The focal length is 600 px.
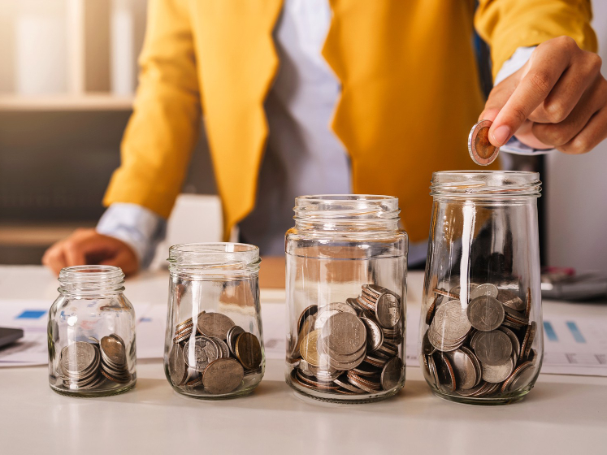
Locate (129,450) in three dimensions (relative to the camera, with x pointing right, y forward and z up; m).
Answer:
(-0.12, 0.40, -0.15)

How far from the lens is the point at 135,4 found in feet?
7.21

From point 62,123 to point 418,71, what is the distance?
166 centimetres

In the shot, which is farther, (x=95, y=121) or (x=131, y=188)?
(x=95, y=121)

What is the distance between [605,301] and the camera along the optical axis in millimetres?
942

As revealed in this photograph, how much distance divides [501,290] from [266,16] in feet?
3.19

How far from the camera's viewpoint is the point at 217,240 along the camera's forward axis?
203cm

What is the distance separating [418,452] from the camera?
1.31ft

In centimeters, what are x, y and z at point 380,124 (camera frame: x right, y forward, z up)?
(16, 124, 21)

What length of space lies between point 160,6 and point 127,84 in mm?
862

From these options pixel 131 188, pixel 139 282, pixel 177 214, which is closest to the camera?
pixel 139 282

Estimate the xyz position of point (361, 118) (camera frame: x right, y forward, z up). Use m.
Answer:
(0.12, 1.24, 0.23)

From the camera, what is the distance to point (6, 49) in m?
2.27

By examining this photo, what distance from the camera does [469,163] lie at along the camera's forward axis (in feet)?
4.52

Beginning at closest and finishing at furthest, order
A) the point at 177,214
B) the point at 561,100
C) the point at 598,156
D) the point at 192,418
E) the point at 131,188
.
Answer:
1. the point at 192,418
2. the point at 561,100
3. the point at 131,188
4. the point at 598,156
5. the point at 177,214

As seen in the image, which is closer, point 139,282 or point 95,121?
point 139,282

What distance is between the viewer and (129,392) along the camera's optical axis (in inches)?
20.1

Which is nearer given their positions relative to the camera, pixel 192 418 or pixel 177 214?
pixel 192 418

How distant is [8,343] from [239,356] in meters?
0.31

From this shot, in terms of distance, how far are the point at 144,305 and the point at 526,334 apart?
1.86 feet

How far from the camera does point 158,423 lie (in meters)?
0.44

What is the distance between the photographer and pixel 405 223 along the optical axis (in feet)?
4.19

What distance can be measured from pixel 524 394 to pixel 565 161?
151 centimetres
